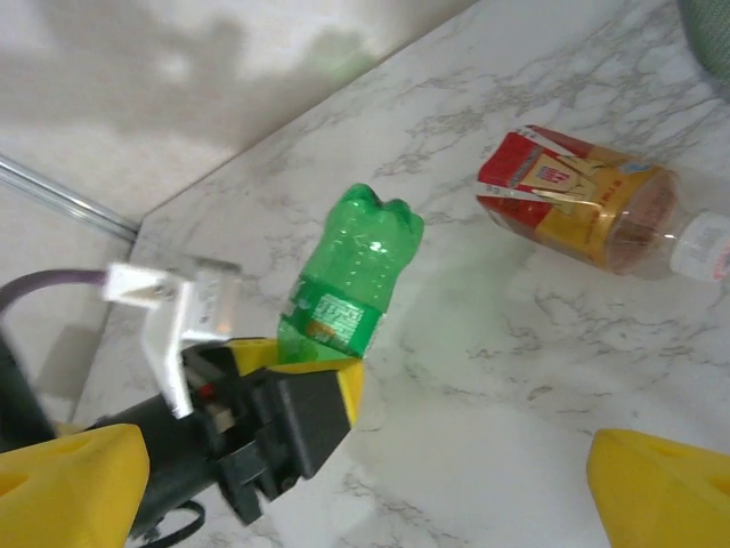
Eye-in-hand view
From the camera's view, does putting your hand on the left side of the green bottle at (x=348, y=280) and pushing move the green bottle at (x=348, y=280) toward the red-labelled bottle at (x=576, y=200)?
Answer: Yes
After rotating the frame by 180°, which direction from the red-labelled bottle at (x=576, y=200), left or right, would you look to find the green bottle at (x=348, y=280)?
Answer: Right
